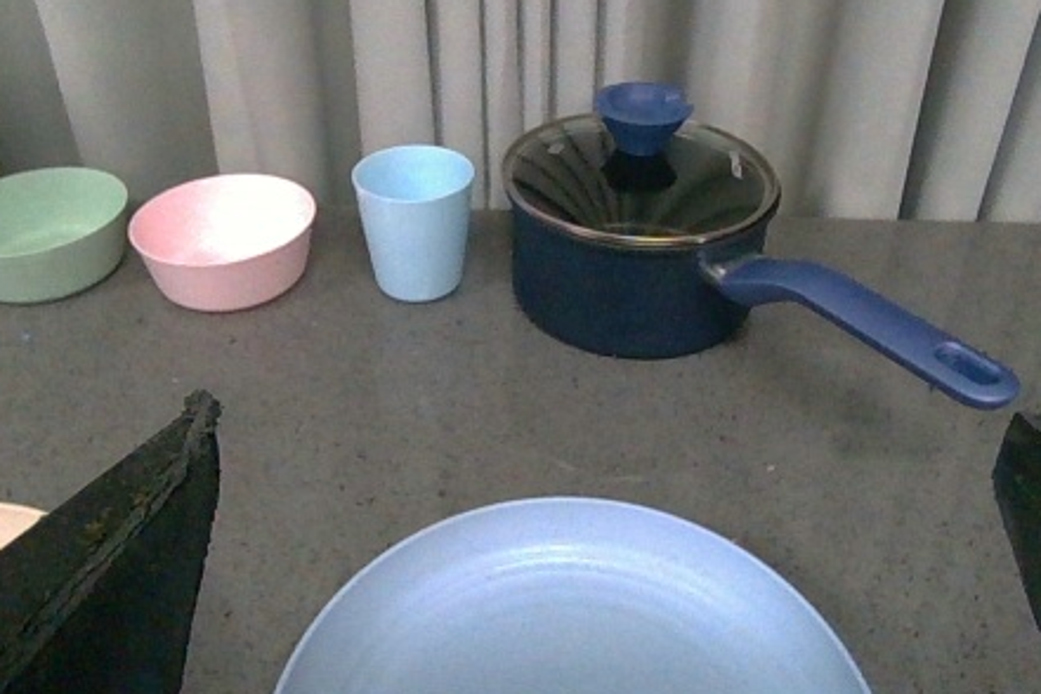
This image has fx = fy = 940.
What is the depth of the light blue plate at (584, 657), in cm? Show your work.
Physical size ≈ 20.4 cm
Opposite edges: (300, 640), (839, 640)
Apparent size = 839 − 300 = 539 px
Depth = focal length × physical size ÷ apparent size = 940 × 20.4 ÷ 539 = 35.6 cm
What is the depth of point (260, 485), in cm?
46.1
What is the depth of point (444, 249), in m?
0.581
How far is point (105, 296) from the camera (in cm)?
59.8
